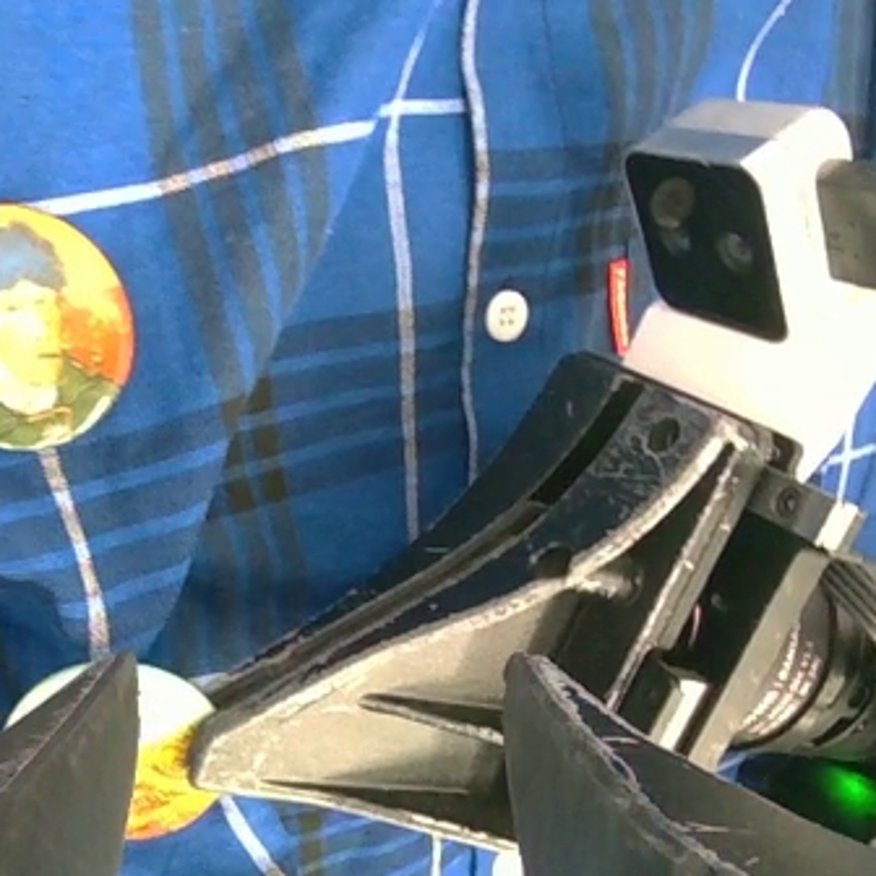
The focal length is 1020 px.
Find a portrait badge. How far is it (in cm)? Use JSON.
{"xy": [11, 324], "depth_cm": 18.0}
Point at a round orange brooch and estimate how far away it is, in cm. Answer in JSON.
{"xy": [170, 783], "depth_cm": 19.4}
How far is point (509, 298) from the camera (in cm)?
24.8
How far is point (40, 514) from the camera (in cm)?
19.1
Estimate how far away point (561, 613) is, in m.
0.203
